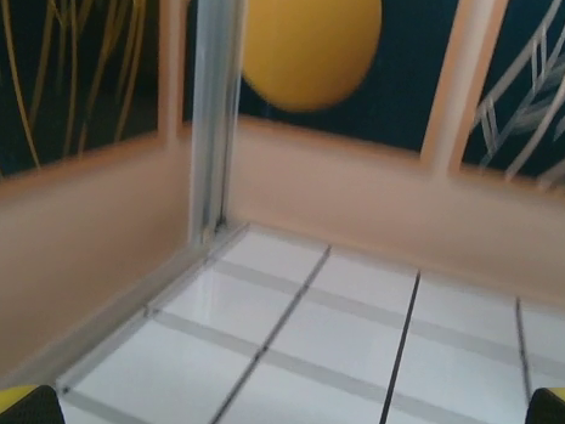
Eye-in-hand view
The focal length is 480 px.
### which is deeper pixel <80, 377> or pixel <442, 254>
Pixel <442, 254> is the more distant one.

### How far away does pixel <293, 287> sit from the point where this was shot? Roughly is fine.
46 centimeters from the camera.

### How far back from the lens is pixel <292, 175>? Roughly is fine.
57 centimeters from the camera.

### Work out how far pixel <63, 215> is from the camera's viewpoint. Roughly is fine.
38 centimeters from the camera.

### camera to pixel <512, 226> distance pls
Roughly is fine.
Depth: 50 centimeters.

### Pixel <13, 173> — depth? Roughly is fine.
That's 33 centimeters.

